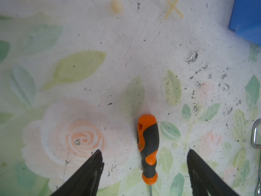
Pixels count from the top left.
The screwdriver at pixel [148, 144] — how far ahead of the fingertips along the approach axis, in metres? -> 0.021
